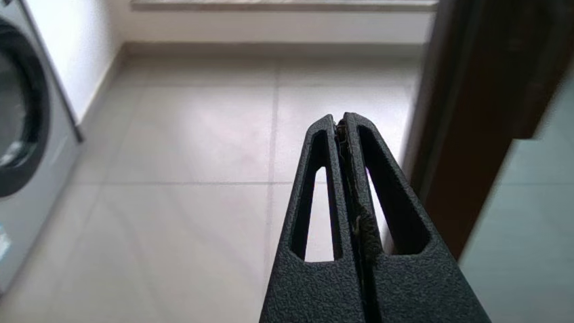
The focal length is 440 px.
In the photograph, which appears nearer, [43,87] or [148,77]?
[43,87]

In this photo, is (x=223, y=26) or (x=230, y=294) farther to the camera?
(x=223, y=26)

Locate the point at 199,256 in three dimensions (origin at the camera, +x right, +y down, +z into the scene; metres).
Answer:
(-0.280, 0.292, 1.396)

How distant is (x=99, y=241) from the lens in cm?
144.7

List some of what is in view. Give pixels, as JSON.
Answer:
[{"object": "stile", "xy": [483, 64]}]

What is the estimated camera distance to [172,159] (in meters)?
1.68

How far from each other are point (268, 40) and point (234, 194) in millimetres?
886

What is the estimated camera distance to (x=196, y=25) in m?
2.07

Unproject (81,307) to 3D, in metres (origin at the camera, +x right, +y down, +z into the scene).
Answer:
(-0.596, 0.417, 1.303)

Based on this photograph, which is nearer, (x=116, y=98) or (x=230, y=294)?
(x=230, y=294)

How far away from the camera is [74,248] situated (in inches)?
56.48

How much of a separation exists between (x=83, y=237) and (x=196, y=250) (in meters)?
0.38

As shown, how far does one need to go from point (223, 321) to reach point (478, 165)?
0.97 metres

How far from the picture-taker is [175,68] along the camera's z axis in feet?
6.75

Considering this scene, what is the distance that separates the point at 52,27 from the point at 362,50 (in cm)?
128.7

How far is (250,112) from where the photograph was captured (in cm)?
183.9

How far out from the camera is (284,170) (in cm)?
160.9

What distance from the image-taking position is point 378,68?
1961 mm
